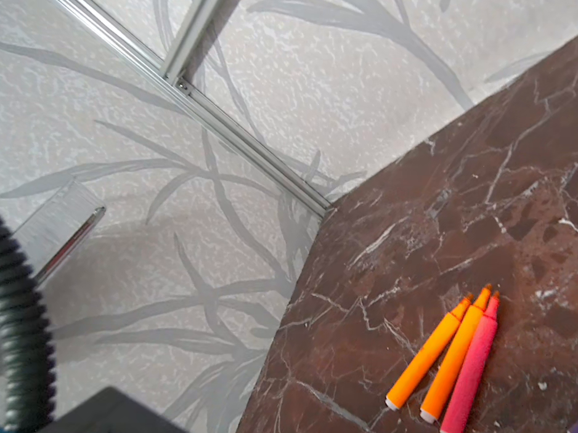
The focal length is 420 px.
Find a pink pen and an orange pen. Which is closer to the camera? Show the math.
Pink pen: pixel (455, 422), depth ≈ 31.6 cm
Orange pen: pixel (450, 368), depth ≈ 34.9 cm
Compare the depths: 31.6 < 34.9
Closer to the camera: pink pen
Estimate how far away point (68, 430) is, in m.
0.080
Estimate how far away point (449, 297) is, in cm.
41.9
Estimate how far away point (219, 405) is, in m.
0.684
